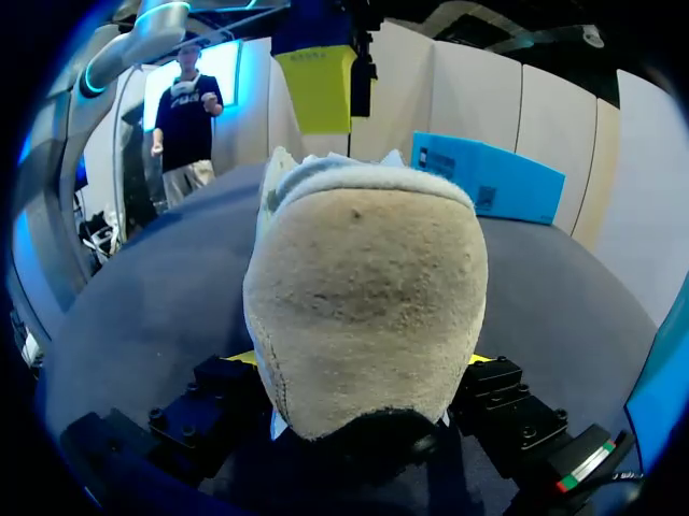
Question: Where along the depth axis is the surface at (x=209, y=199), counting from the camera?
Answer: 41.4cm

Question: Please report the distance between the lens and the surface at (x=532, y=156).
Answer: 142.4cm

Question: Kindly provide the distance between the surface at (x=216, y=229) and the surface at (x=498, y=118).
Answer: 212.9cm

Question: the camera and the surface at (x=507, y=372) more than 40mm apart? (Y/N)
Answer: Y

